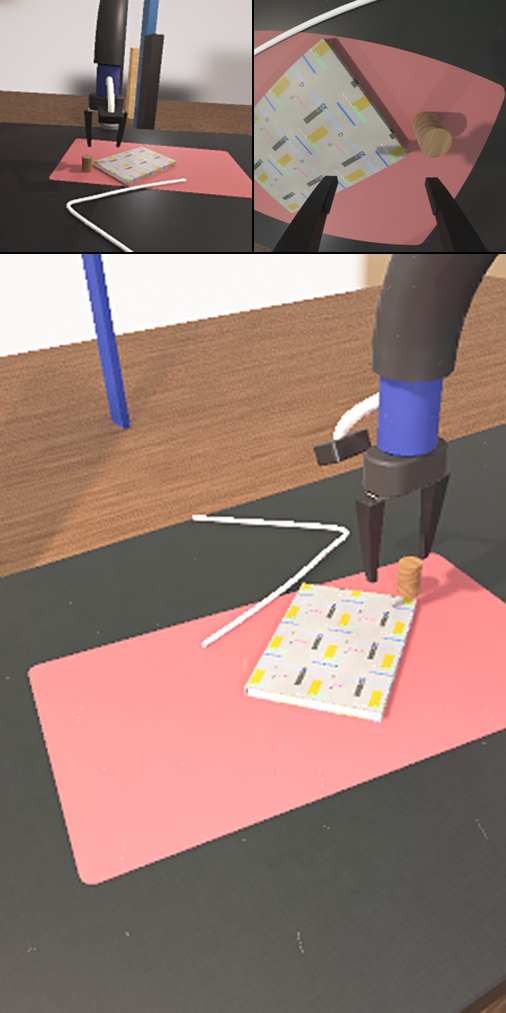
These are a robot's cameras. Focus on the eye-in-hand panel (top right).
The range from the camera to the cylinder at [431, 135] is 134 millimeters.
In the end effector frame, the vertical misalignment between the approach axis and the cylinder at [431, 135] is 30 millimeters up.
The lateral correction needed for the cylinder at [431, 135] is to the right.
